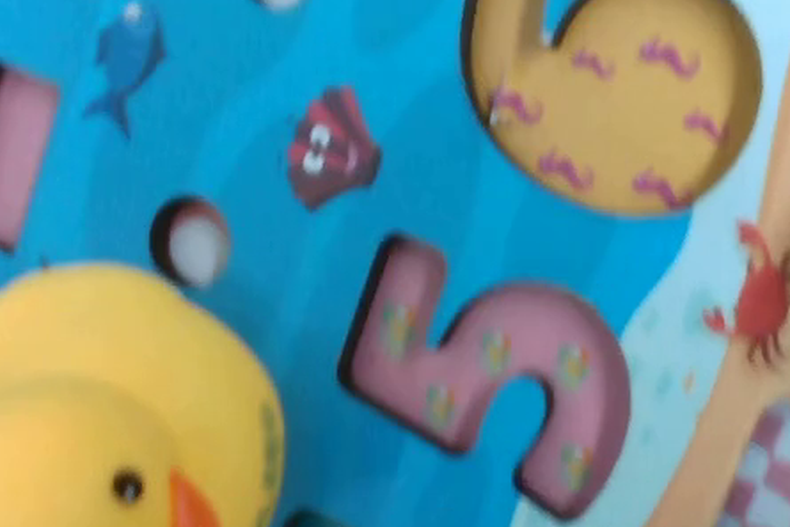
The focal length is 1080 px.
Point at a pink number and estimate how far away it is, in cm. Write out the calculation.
Location: (526, 329)
Edge pixels: (445, 448), (543, 286)
Span in pixels = √((543 − 445)² + (448 − 286)²) = 189 px
Physical span ≈ 2.2 cm
Depth = focal length × physical span ÷ span in pixels = 1080 × 2.2 ÷ 189 = 12.6 cm
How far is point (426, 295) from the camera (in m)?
0.124
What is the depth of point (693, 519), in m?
0.117
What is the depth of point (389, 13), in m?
0.122
